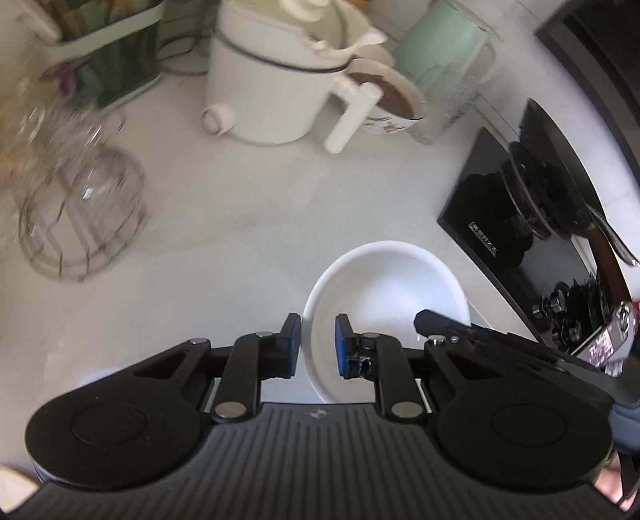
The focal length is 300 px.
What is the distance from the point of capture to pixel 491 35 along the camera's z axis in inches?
15.49

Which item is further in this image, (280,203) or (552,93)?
(552,93)

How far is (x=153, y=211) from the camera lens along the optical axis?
28.5 cm

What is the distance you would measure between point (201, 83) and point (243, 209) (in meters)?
0.23

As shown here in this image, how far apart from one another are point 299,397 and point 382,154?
368mm

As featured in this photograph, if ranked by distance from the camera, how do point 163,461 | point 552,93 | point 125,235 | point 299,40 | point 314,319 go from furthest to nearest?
1. point 552,93
2. point 125,235
3. point 299,40
4. point 314,319
5. point 163,461

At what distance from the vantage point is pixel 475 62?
464 mm

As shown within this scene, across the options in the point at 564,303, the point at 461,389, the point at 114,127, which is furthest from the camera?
the point at 564,303

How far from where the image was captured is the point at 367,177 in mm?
418

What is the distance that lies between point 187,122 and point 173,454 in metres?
0.39

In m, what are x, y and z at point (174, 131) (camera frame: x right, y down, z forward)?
(-0.186, -0.155, 0.330)

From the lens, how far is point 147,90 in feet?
1.10

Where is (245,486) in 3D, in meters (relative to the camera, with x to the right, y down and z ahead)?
(-0.013, 0.040, 0.038)

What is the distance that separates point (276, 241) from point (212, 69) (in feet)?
0.73

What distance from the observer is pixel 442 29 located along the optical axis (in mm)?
423

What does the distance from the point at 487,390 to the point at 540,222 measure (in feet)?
1.85

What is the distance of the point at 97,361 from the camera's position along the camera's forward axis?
0.21 meters

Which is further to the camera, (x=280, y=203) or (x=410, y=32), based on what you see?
(x=410, y=32)

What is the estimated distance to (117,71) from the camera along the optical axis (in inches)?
10.42

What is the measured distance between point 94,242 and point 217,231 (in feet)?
0.45

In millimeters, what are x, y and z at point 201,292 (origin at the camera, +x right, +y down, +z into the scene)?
(-115, 40, 276)

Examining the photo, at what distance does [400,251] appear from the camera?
0.587ft

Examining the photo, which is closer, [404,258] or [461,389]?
[461,389]
